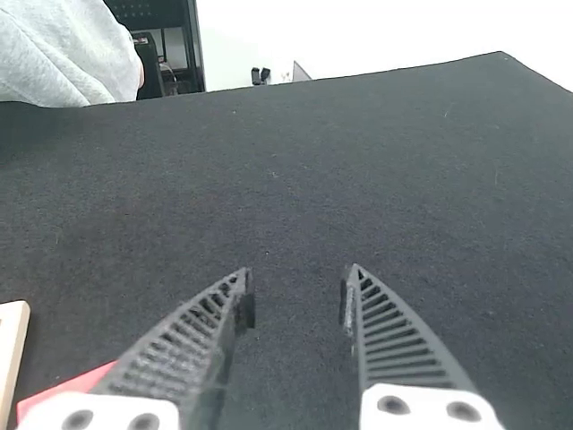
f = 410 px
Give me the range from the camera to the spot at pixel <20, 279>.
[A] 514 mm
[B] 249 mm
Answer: [B] 249 mm
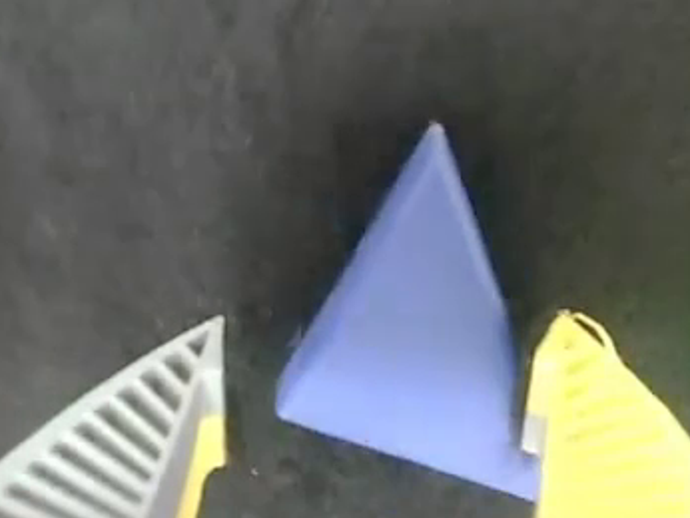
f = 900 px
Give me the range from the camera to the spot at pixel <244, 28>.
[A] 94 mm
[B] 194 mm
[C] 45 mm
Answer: [A] 94 mm
